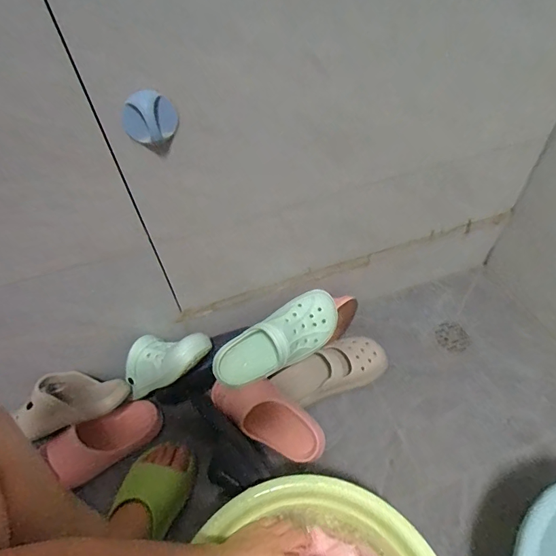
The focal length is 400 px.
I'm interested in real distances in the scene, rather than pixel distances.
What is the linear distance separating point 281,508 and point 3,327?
1.703 feet

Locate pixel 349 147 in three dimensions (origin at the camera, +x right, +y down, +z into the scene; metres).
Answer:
(0.113, -0.206, 0.630)

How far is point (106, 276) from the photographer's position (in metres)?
0.641

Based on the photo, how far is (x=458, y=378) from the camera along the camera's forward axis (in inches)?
31.50

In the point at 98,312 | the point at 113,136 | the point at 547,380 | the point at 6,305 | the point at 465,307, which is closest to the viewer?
the point at 113,136

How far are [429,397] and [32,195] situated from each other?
2.460 feet

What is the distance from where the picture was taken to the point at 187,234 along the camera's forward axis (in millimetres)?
631

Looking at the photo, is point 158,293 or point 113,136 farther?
point 158,293

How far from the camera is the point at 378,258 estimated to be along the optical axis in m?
0.828

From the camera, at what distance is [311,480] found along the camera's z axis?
1.877ft

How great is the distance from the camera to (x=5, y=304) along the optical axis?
0.614 meters

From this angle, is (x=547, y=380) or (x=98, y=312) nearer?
(x=98, y=312)

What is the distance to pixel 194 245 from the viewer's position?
2.139ft

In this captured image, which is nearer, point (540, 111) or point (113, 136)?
point (113, 136)

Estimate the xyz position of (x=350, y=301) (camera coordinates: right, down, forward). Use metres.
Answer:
(0.150, 0.049, 0.826)

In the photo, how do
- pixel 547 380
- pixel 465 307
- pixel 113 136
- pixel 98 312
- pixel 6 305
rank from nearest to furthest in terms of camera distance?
pixel 113 136, pixel 6 305, pixel 98 312, pixel 547 380, pixel 465 307

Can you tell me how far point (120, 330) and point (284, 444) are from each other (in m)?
0.362

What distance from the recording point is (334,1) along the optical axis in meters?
0.456

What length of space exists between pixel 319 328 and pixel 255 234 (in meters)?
0.211

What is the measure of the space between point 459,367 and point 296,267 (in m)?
0.395

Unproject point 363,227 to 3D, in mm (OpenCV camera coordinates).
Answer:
(159, -95, 745)

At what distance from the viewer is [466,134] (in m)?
0.655

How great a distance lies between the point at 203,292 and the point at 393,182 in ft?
1.278
